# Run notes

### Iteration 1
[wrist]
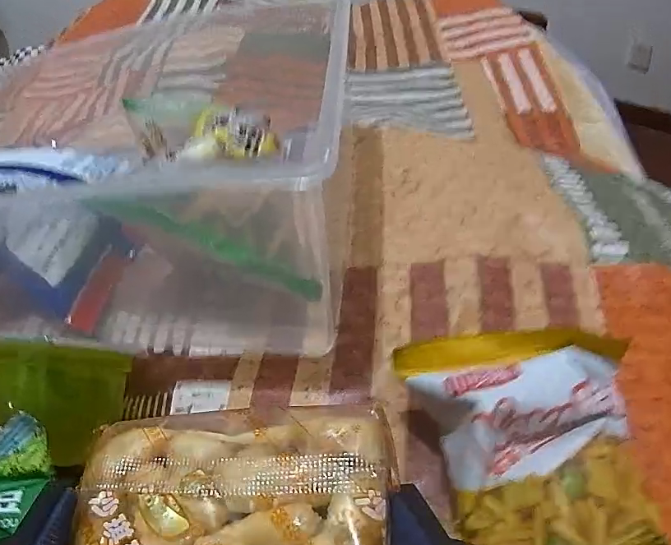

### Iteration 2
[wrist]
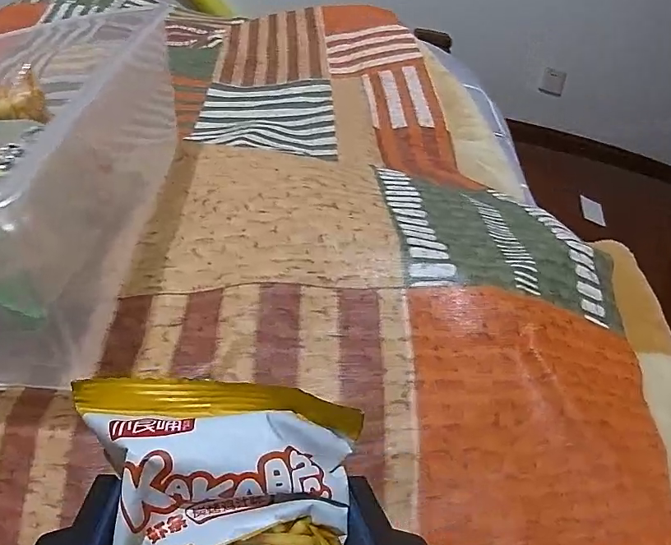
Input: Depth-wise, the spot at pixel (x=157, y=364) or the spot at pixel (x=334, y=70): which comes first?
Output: the spot at pixel (x=157, y=364)
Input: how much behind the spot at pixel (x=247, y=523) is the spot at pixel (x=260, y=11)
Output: 1271 mm
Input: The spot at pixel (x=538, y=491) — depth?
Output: 120 mm
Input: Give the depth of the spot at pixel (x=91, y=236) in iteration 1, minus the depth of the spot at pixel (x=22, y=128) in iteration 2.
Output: -26 mm
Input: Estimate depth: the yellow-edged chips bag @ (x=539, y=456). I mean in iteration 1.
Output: 109 mm
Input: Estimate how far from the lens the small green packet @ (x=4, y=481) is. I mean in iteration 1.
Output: 100 mm
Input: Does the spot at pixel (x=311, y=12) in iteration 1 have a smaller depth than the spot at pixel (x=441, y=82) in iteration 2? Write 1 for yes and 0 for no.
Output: 1
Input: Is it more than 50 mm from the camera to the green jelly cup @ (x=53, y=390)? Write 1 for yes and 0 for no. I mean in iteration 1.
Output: 1
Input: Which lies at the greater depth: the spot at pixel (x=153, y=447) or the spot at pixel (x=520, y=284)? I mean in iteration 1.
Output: the spot at pixel (x=520, y=284)
